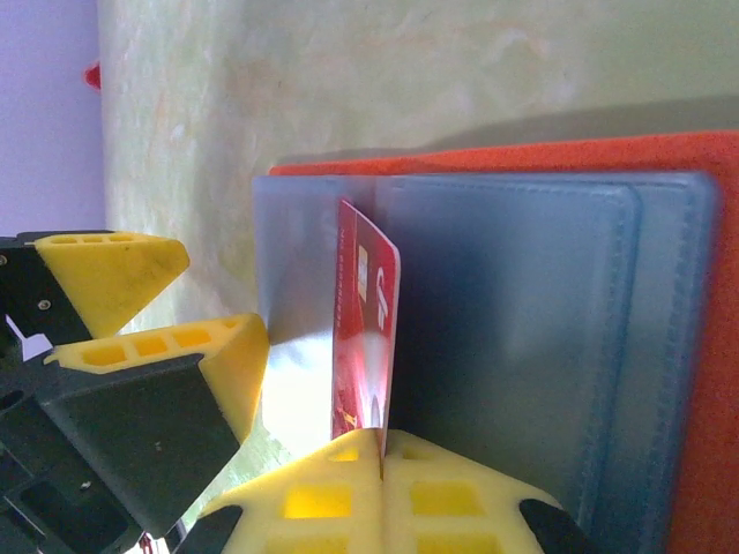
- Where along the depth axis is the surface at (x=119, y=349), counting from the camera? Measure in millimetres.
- It's about 123 mm away.
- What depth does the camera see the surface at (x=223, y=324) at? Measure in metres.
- The camera is 0.145 m from the surface at (x=223, y=324).
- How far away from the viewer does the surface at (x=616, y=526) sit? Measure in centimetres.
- It's about 6.8 cm away.
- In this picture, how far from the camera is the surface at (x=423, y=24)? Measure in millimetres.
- It's about 102 mm away.
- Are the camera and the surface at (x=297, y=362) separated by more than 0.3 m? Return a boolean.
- false
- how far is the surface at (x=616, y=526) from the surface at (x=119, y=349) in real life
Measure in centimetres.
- Roughly 12.2 cm in a straight line.
